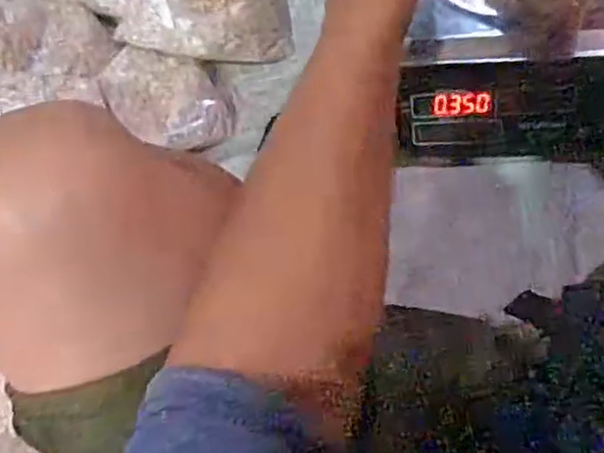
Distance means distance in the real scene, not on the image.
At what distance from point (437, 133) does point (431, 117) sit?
2.0cm

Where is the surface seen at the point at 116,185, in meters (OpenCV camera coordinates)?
(-0.083, -0.021, 0.310)

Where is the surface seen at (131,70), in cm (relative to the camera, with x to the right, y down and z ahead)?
(-17.2, -16.4, 68.5)

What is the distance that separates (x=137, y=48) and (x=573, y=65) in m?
0.432

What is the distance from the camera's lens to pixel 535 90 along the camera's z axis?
59.3 centimetres

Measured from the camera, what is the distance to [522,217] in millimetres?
670

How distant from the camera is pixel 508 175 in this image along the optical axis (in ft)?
2.155

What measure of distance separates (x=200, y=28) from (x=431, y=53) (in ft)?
0.745

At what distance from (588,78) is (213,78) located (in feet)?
1.209

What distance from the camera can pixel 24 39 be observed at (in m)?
0.676

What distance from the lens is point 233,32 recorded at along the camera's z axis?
64.2 centimetres

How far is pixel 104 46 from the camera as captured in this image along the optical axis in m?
0.692

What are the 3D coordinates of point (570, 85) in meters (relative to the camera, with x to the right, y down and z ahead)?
(0.245, -0.130, 0.583)

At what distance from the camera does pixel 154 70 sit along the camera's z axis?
68.9 centimetres

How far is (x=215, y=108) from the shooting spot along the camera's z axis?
678mm

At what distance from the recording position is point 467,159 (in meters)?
0.652
